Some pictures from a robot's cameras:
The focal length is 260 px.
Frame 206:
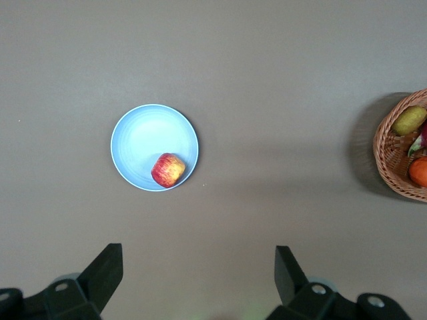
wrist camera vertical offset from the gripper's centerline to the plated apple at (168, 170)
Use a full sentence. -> The up/down offset of the plated apple at (168, 170) from the tool axis, in the end effector's frame, is 0.5 inches up.
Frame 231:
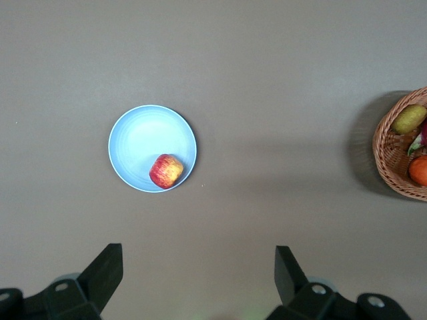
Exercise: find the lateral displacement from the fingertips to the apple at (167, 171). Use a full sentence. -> The TCP must translate sideways to align with the apple at (167, 171), by 3.6 inches to the left.
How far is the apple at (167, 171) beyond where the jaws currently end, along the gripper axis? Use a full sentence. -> Projected onto the approach axis, the distance from the fingertips to the apple at (167, 171) comes to 14.9 inches.
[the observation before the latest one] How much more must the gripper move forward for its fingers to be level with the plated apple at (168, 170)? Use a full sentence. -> The approach depth from the fingertips to the plated apple at (168, 170) is about 15.0 inches.
